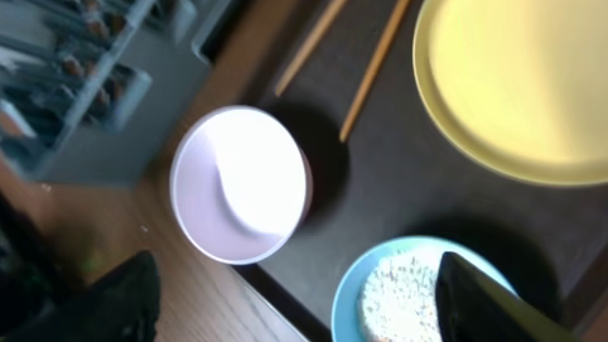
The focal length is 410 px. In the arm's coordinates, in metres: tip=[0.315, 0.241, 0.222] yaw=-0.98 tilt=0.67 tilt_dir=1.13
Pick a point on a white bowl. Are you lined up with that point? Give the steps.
White bowl: at (241, 183)
Where the gripper would land if lowered straight down: (411, 223)
Gap right in the picture ≈ -0.145 m
Gap up in the picture ≈ 0.030 m
Picture right, in the arm's axes = (cos(yaw), sin(yaw)) = (cos(-0.98), sin(-0.98)) = (0.557, -0.830)
Picture up, in the arm's axes = (-sin(yaw), cos(yaw)) = (0.830, 0.557)
Move = gap right * picture right + gap up * picture up = -0.145 * (0.557, -0.830) + 0.030 * (0.830, 0.557) = (-0.056, 0.137) m
Goal = tip + move = (0.315, 0.241) + (-0.056, 0.137) = (0.259, 0.378) m
Length of the move = sqrt((-0.056)^2 + 0.137^2) = 0.148 m
Lined up (within 0.02 m)? 0.148 >= 0.02, so no
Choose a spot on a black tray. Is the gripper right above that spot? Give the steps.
Black tray: at (564, 239)
Where the gripper would land if lowered straight down: (411, 223)
Gap right in the picture ≈ 0.098 m
Gap up in the picture ≈ -0.008 m
Picture right, in the arm's axes = (cos(yaw), sin(yaw)) = (cos(-0.98), sin(-0.98)) = (0.557, -0.830)
Picture up, in the arm's axes = (-sin(yaw), cos(yaw)) = (0.830, 0.557)
Move = gap right * picture right + gap up * picture up = 0.098 * (0.557, -0.830) + (-0.008) * (0.830, 0.557) = (0.048, -0.086) m
Goal = tip + move = (0.315, 0.241) + (0.048, -0.086) = (0.363, 0.155) m
Length of the move = sqrt(0.048^2 + (-0.086)^2) = 0.098 m
Lined up (within 0.02 m)? 0.098 >= 0.02, so no
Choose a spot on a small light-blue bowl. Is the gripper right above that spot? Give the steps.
Small light-blue bowl: at (429, 246)
Where the gripper would land if lowered straight down: (411, 223)
Gap right in the picture ≈ 0.014 m
Gap up in the picture ≈ -0.014 m
Picture right, in the arm's axes = (cos(yaw), sin(yaw)) = (cos(-0.98), sin(-0.98)) = (0.557, -0.830)
Picture up, in the arm's axes = (-sin(yaw), cos(yaw)) = (0.830, 0.557)
Move = gap right * picture right + gap up * picture up = 0.014 * (0.557, -0.830) + (-0.014) * (0.830, 0.557) = (-0.004, -0.019) m
Goal = tip + move = (0.315, 0.241) + (-0.004, -0.019) = (0.311, 0.222) m
Length of the move = sqrt((-0.004)^2 + (-0.019)^2) = 0.019 m
Lined up (within 0.02 m)? 0.019 < 0.02, so yes
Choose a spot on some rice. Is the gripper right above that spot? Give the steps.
Rice: at (399, 321)
Where the gripper would land if lowered straight down: (411, 223)
Gap right in the picture ≈ -0.009 m
Gap up in the picture ≈ -0.067 m
Picture right, in the arm's axes = (cos(yaw), sin(yaw)) = (cos(-0.98), sin(-0.98)) = (0.557, -0.830)
Picture up, in the arm's axes = (-sin(yaw), cos(yaw)) = (0.830, 0.557)
Move = gap right * picture right + gap up * picture up = -0.009 * (0.557, -0.830) + (-0.067) * (0.830, 0.557) = (-0.061, -0.030) m
Goal = tip + move = (0.315, 0.241) + (-0.061, -0.030) = (0.254, 0.211) m
Length of the move = sqrt((-0.061)^2 + (-0.030)^2) = 0.068 m
Lined up (within 0.02 m)? 0.068 >= 0.02, so no
